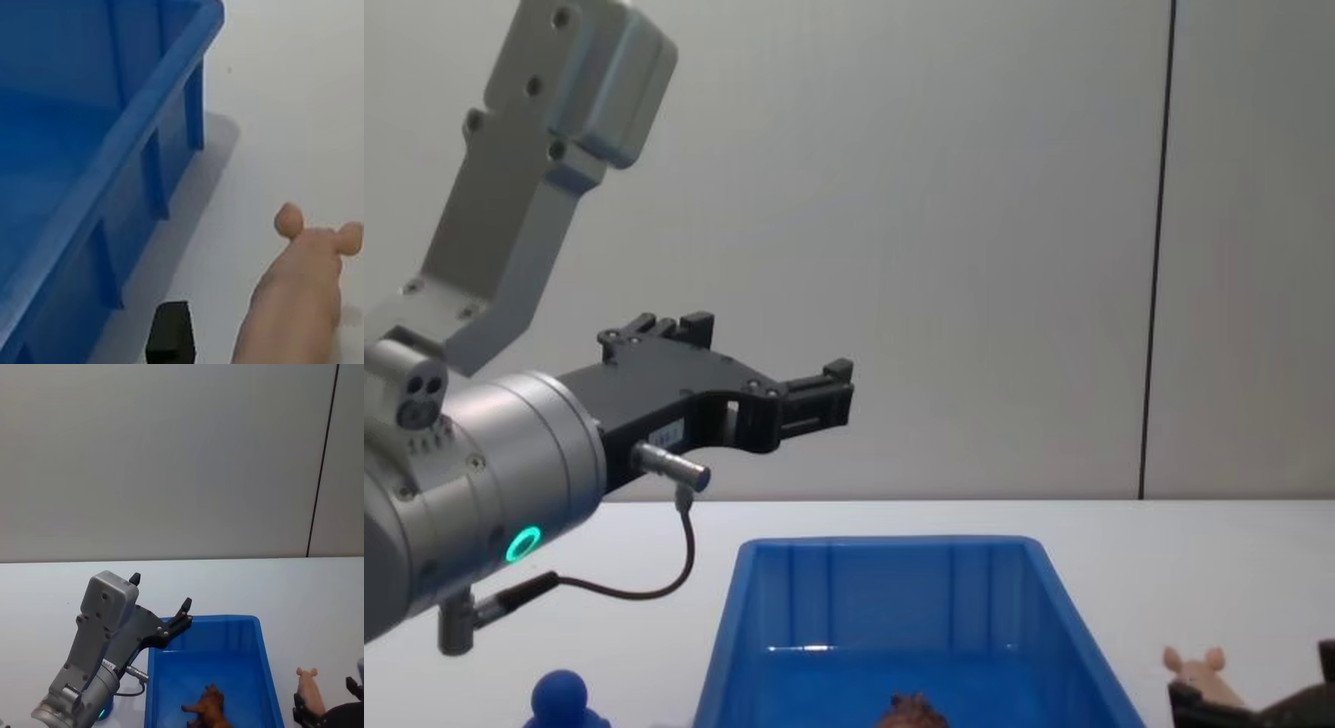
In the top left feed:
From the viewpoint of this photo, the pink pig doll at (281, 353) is 18.0 centimeters away.
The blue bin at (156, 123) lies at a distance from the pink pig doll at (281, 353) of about 9.4 centimeters.
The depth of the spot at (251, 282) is 26.0 centimeters.
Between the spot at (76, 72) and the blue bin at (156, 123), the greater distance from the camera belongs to the spot at (76, 72).
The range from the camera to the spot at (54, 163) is 31.3 centimeters.
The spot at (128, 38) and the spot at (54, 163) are 6.7 centimeters apart.
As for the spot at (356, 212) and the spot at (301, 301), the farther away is the spot at (356, 212).
